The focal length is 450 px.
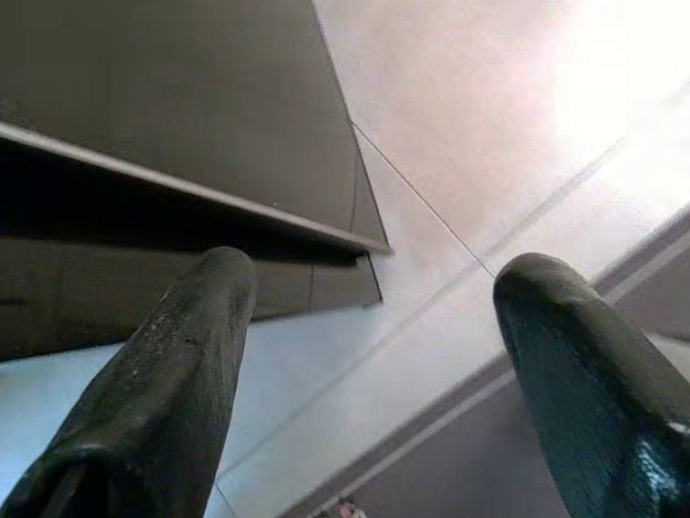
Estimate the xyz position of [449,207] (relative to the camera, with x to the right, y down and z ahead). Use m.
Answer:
(0.154, -0.076, 0.667)

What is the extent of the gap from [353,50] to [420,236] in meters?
0.323

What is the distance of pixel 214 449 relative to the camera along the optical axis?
0.076 metres

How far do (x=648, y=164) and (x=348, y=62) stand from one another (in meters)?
0.459

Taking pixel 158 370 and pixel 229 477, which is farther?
pixel 229 477

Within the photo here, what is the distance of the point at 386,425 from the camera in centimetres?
68.4

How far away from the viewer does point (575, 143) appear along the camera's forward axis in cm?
61.1

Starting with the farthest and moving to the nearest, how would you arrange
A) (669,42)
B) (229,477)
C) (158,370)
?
(229,477) > (669,42) > (158,370)

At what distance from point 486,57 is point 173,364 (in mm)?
709

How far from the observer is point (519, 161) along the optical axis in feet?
2.086

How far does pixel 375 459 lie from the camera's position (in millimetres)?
688

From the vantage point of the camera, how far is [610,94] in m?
0.598

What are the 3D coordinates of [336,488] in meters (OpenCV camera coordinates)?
(-0.013, 0.364, 0.711)

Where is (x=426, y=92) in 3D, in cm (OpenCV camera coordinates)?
(12.3, -25.5, 68.2)

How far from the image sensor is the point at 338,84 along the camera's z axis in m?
0.709

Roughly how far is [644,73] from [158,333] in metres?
0.715

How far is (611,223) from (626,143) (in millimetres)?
106

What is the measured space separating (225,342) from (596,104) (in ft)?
2.218

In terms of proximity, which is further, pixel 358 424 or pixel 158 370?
pixel 358 424

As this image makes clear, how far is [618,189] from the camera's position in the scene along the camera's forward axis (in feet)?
1.943

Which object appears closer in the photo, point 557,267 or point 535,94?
point 557,267

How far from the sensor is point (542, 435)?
8.2 cm

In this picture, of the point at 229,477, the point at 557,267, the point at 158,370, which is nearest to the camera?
the point at 158,370
